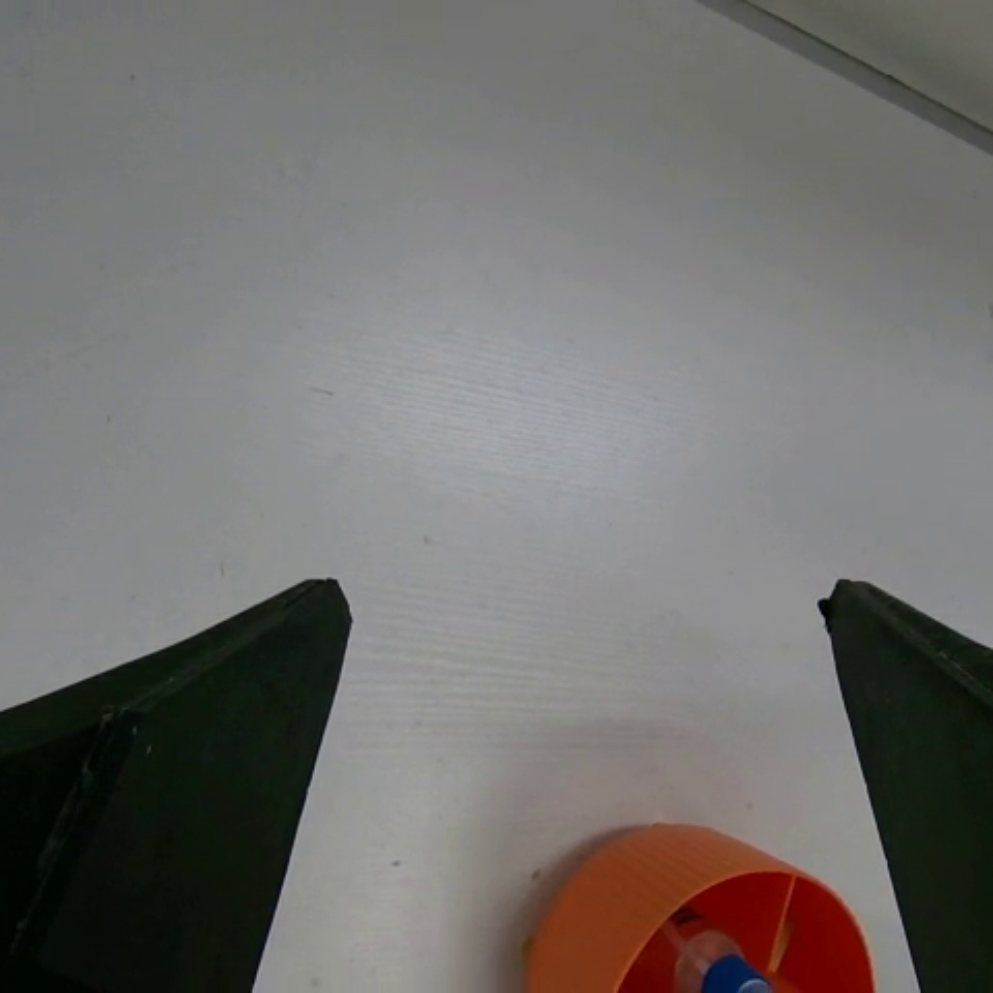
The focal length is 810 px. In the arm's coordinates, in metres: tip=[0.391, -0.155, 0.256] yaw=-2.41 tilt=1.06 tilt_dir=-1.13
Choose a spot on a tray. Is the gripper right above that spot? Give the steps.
Tray: at (621, 911)
Where the gripper would land: (352, 593)
Offset right in the image ≈ 0.100 m
Offset up in the image ≈ -0.133 m
Image right, in the arm's axes = (cos(yaw), sin(yaw)) = (cos(-2.41), sin(-2.41)) = (-0.744, -0.668)
Image up, in the arm's axes = (-sin(yaw), cos(yaw)) = (0.668, -0.744)
Move = offset right × image right + offset up × image up = 0.100 × (-0.744, -0.668) + (-0.133) × (0.668, -0.744) = (-0.163, 0.032) m
New position = tip + move = (0.391, -0.155) + (-0.163, 0.032) = (0.228, -0.123) m
Distance to move = √((-0.163)² + 0.032²) = 0.166 m
Lined up (within 0.02 m)? 0.166 ≥ 0.02, so no
